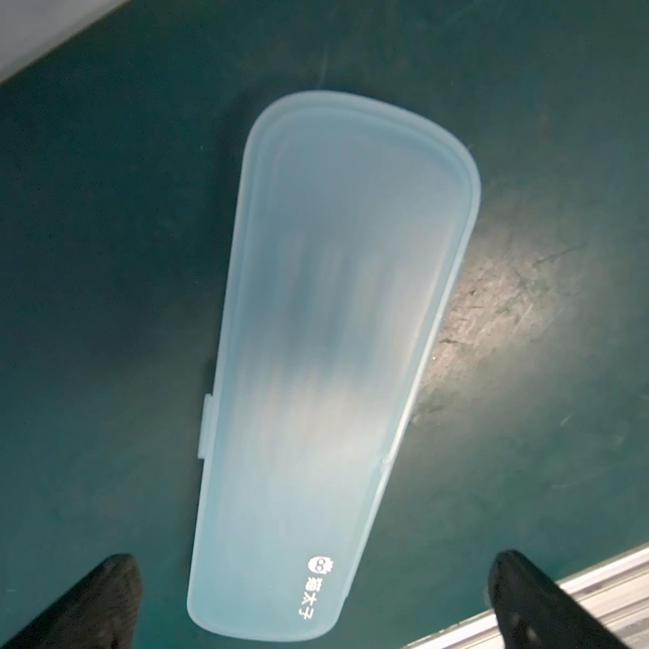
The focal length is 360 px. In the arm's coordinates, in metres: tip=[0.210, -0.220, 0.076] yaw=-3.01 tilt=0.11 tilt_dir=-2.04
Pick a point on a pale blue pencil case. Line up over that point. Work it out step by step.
Pale blue pencil case: pixel (332, 365)
Where the gripper would land: (310, 419)
Offset right in the picture ≈ 0.008 m
Offset up in the picture ≈ 0.022 m
Picture right, in the arm's axes = (cos(yaw), sin(yaw)) = (cos(-3.01), sin(-3.01)) = (-0.991, -0.131)
Picture up, in the arm's axes = (-sin(yaw), cos(yaw)) = (0.131, -0.991)
Move = offset right * picture right + offset up * picture up = 0.008 * (-0.991, -0.131) + 0.022 * (0.131, -0.991) = (-0.005, -0.023) m
New position = tip + move = (0.210, -0.220) + (-0.005, -0.023) = (0.205, -0.243) m
Length of the move = sqrt((-0.005)^2 + (-0.023)^2) = 0.024 m
Lined up before the move (within 0.02 m)? 0.024 >= 0.02, so no
